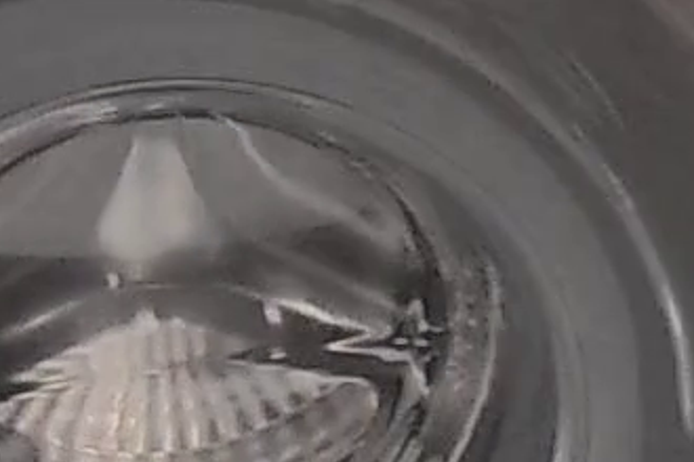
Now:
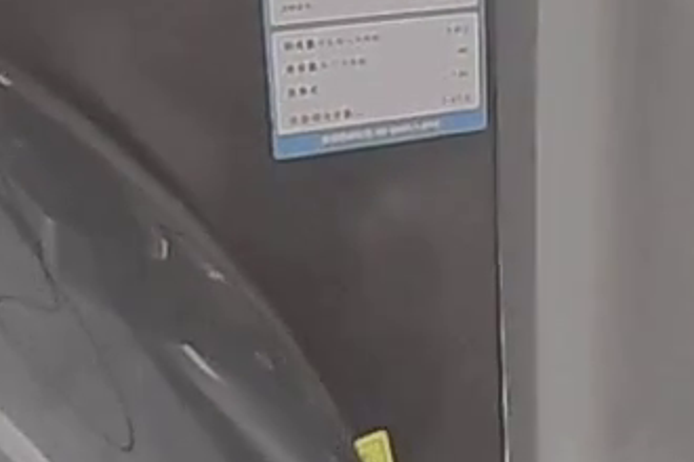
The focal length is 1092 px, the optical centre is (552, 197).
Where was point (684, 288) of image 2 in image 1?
out of view
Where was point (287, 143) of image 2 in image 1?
out of view
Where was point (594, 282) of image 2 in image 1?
out of view
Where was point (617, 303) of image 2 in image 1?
out of view
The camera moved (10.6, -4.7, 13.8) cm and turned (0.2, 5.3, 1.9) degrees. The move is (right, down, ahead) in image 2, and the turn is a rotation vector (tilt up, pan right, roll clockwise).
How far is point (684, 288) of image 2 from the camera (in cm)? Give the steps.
Match in image 1: out of view, so can't triangulate
Estimated depth ≈ 99.7 cm
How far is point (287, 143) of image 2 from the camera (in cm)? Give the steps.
Match in image 1: out of view, so can't triangulate
Estimated depth ≈ 30.4 cm
